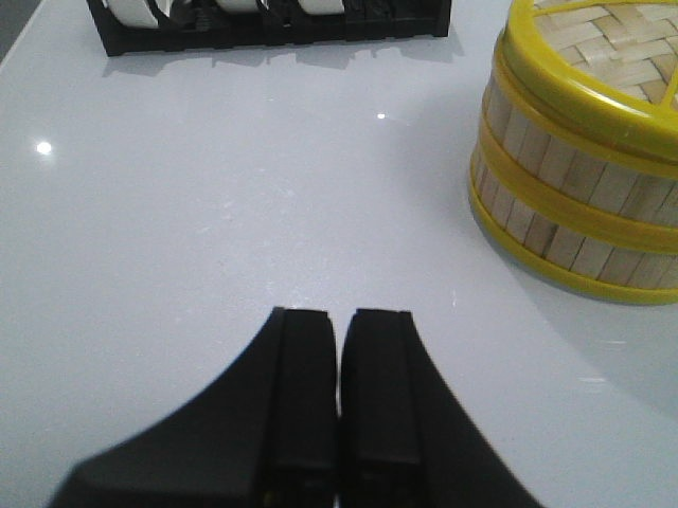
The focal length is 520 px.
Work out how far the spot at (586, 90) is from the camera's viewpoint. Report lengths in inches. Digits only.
11.3
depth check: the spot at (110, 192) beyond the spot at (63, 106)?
no
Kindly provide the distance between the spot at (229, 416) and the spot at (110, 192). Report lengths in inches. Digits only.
16.5
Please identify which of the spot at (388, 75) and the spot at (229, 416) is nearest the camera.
spot at (229, 416)
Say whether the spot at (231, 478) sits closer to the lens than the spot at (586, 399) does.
yes
